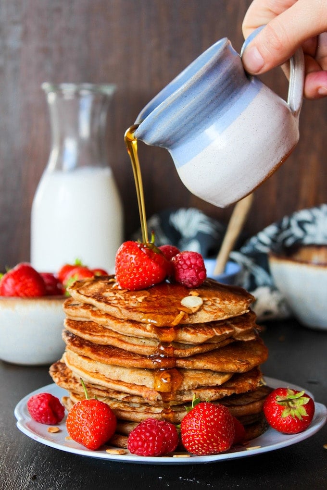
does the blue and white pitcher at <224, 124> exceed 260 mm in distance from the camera yes
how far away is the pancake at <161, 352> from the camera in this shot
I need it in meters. around 0.490 m
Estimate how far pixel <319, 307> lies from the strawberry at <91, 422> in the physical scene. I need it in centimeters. around 34.2 cm
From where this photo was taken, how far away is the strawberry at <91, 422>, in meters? around 0.472 m
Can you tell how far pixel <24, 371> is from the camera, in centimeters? around 64.6 cm
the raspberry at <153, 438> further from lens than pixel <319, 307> no
